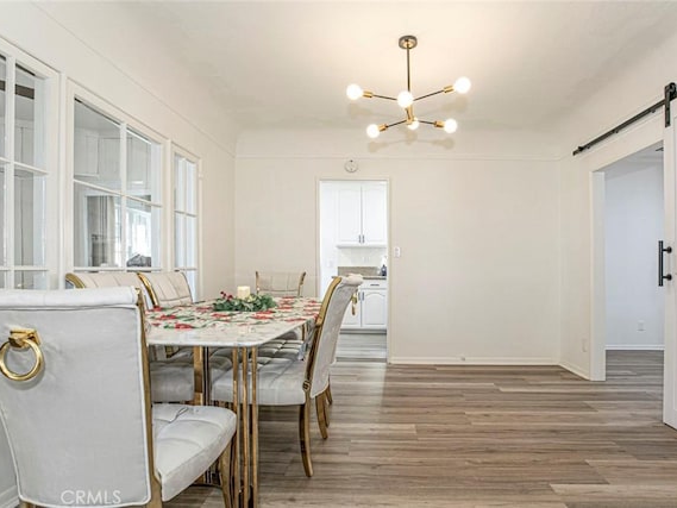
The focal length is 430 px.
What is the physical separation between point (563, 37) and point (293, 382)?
2.65 m

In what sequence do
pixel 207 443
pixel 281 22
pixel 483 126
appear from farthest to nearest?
pixel 483 126, pixel 281 22, pixel 207 443

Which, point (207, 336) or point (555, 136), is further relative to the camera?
point (555, 136)

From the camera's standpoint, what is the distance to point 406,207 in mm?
4688

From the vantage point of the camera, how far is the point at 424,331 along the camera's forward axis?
15.4 feet

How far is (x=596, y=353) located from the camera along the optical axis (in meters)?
3.94

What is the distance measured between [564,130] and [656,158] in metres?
1.41

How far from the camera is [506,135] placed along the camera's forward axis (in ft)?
15.3

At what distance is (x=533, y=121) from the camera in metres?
4.37

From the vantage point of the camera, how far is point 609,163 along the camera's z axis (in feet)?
12.0

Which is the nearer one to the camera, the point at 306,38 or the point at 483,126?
the point at 306,38

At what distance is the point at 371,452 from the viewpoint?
7.72 feet

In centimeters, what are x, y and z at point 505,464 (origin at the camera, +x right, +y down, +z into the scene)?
(85, 108, 223)

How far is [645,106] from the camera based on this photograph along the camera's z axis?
3.13 m

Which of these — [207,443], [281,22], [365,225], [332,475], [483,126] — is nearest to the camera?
[207,443]

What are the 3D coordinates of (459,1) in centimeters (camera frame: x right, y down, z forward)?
(66, -137, 236)

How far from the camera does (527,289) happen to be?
184 inches

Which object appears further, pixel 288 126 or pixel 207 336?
pixel 288 126

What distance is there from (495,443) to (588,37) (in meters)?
2.54

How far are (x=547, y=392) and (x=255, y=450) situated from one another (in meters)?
2.78

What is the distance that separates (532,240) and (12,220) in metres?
4.48

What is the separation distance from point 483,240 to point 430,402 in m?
2.09

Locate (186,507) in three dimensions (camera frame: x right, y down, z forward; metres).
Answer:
(-0.64, 1.06, 1.80)
